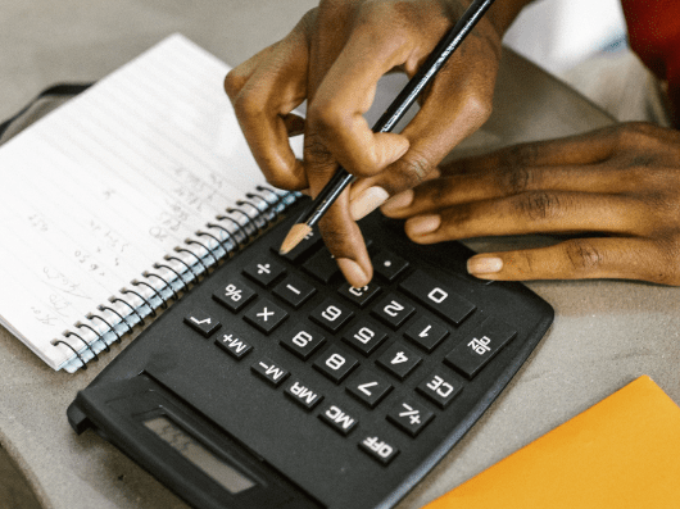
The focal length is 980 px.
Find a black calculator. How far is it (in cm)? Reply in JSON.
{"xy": [313, 387], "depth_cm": 35.8}
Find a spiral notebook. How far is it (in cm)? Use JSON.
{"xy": [99, 205], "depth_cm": 42.2}
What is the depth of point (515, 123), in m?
0.478
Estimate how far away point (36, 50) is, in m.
0.499
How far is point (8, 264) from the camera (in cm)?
39.7
